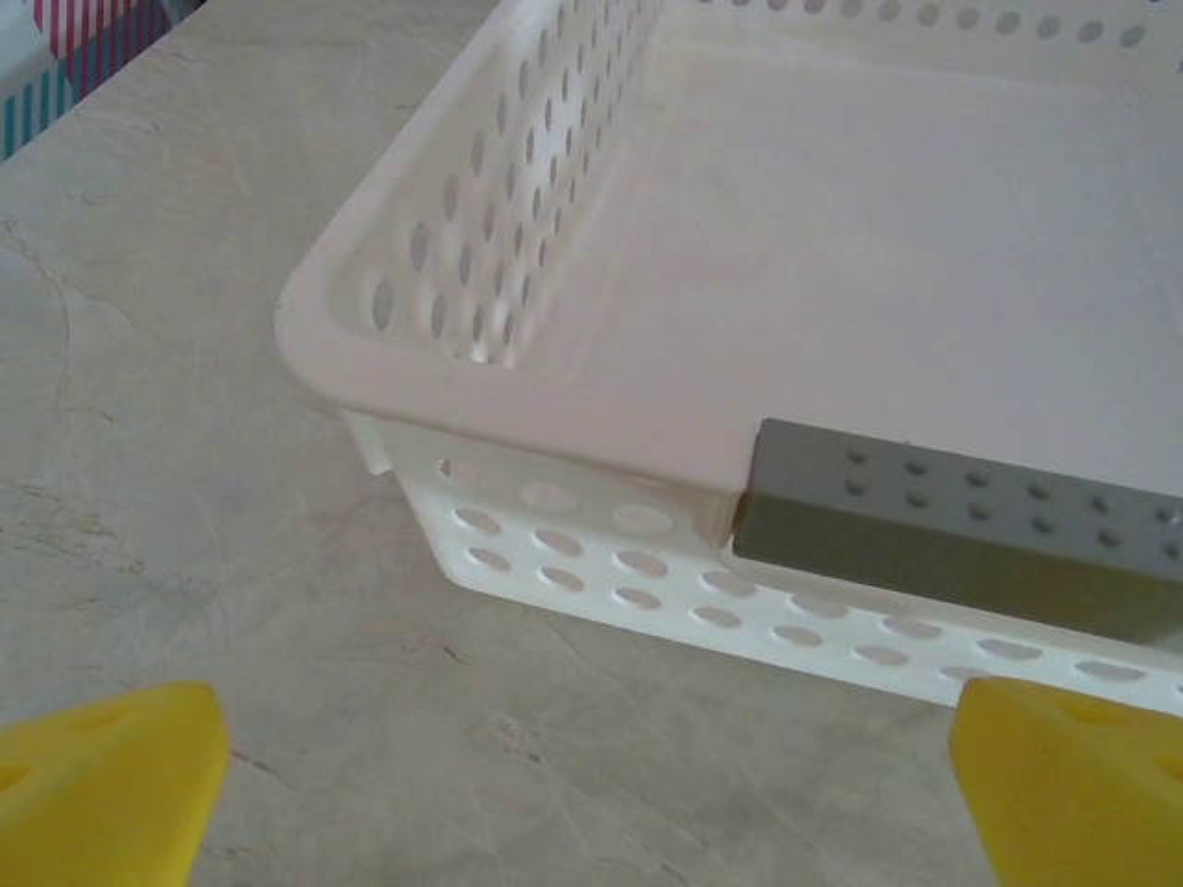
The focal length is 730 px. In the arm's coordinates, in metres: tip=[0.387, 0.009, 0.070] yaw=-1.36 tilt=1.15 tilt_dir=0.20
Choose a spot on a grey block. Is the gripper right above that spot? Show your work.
Grey block: pixel (1058, 549)
Spot straight below the gripper: (580, 819)
Offset right in the picture ≈ 0.050 m
Offset up in the picture ≈ 0.009 m
Picture right, in the arm's axes = (cos(yaw), sin(yaw)) = (cos(-1.36), sin(-1.36)) = (0.209, -0.978)
Picture up, in the arm's axes = (-sin(yaw), cos(yaw)) = (0.978, 0.209)
Move = offset right * picture right + offset up * picture up = 0.050 * (0.209, -0.978) + 0.009 * (0.978, 0.209) = (0.019, -0.047) m
Goal = tip + move = (0.387, 0.009) + (0.019, -0.047) = (0.406, -0.038) m
Length of the move = sqrt(0.019^2 + (-0.047)^2) = 0.051 m
Lined up (within 0.02 m)? 0.051 >= 0.02, so no
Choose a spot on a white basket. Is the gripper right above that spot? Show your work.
White basket: pixel (658, 226)
Spot straight below the gripper: (580, 819)
Offset right in the picture ≈ 0.026 m
Offset up in the picture ≈ 0.171 m
Picture right, in the arm's axes = (cos(yaw), sin(yaw)) = (cos(-1.36), sin(-1.36)) = (0.209, -0.978)
Picture up, in the arm's axes = (-sin(yaw), cos(yaw)) = (0.978, 0.209)
Move = offset right * picture right + offset up * picture up = 0.026 * (0.209, -0.978) + 0.171 * (0.978, 0.209) = (0.173, 0.010) m
Goal = tip + move = (0.387, 0.009) + (0.173, 0.010) = (0.560, 0.019) m
Length of the move = sqrt(0.173^2 + 0.010^2) = 0.173 m
Lined up (within 0.02 m)? 0.173 >= 0.02, so no
